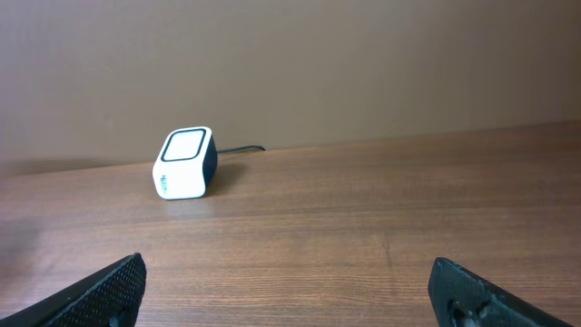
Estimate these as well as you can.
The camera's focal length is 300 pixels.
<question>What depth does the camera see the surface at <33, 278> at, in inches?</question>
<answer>about 15.0 inches</answer>
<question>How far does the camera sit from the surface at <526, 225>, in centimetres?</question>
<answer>about 34.4 centimetres</answer>
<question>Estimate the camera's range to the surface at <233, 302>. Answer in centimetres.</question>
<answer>about 30.5 centimetres</answer>
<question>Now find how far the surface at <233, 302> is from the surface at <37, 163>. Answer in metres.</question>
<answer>about 0.708 metres</answer>
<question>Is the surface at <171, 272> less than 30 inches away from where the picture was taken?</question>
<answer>yes</answer>
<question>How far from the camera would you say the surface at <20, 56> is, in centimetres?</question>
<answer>about 59.3 centimetres</answer>
